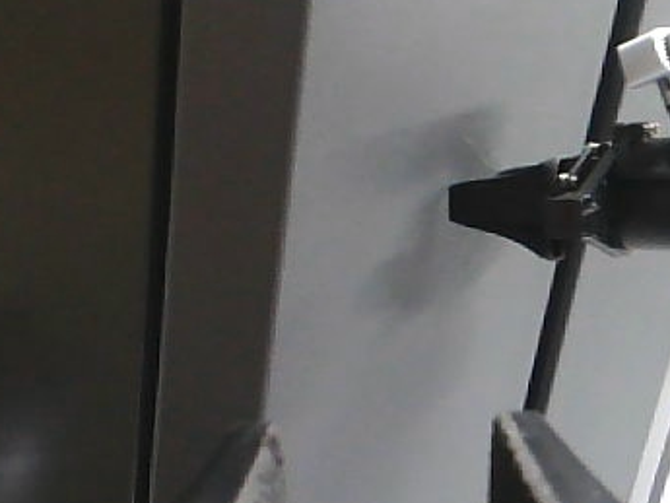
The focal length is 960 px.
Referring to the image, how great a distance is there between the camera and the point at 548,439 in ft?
0.353

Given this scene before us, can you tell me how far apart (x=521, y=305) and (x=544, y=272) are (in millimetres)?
36

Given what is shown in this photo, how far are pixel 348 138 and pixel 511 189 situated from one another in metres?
0.099

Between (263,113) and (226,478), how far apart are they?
399mm

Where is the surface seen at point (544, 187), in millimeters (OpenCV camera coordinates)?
(113, -34, 506)

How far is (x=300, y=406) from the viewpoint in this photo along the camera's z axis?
1.848ft

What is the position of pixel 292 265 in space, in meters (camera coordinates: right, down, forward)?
(-0.023, 0.007, 0.514)

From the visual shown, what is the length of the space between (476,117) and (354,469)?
24.7 cm

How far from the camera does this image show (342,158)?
1.693 feet

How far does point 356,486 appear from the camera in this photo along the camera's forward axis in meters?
0.652

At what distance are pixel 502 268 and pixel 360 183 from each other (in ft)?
0.613

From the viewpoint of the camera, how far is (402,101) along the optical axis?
1.789 ft

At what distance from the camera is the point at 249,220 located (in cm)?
51.2

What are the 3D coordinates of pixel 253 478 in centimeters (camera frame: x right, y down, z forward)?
(-0.8, 2.3, 9.9)

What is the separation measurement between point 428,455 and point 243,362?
0.243 m

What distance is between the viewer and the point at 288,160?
0.483 meters

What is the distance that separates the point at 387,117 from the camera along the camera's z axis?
0.539 metres

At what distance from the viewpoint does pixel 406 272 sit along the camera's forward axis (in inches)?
23.95
